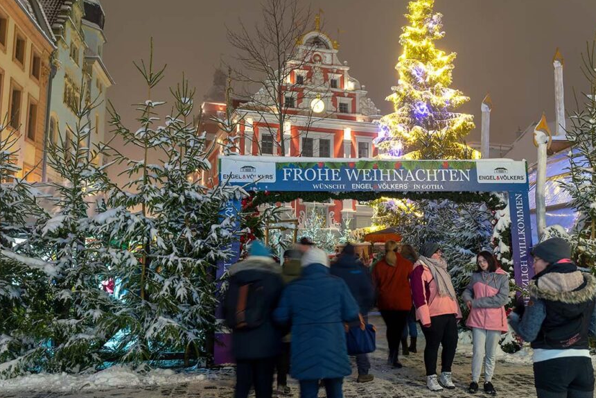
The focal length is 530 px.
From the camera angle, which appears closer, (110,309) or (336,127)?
(110,309)

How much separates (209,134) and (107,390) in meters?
58.3

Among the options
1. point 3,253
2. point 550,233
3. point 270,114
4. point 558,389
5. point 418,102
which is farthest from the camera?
point 270,114

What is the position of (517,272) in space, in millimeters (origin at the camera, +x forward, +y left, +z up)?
(9890, -4141, -1392)

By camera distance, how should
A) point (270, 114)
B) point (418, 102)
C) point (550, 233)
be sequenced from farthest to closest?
point (270, 114) → point (418, 102) → point (550, 233)

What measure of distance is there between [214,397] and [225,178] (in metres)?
3.76

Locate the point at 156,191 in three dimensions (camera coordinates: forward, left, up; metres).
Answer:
(8.43, 2.25, 0.13)

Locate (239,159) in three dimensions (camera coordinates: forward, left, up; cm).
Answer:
(942, 105, 70)

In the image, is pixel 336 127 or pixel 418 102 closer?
pixel 418 102

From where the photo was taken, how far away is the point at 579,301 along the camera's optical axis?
3.66m

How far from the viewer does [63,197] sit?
907cm

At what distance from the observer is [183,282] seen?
8.27 m

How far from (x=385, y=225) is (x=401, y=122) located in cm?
494

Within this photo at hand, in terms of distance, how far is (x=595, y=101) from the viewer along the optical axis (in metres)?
10.0

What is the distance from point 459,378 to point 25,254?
687cm

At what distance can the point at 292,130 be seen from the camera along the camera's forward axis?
40649 millimetres

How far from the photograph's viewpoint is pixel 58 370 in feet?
25.7

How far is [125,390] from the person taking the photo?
7.21m

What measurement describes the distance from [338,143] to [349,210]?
585 cm

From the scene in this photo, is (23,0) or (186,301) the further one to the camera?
(23,0)

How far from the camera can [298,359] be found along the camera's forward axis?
14.4 feet

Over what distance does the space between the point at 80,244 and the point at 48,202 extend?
3.53 metres

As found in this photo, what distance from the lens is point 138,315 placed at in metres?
8.19
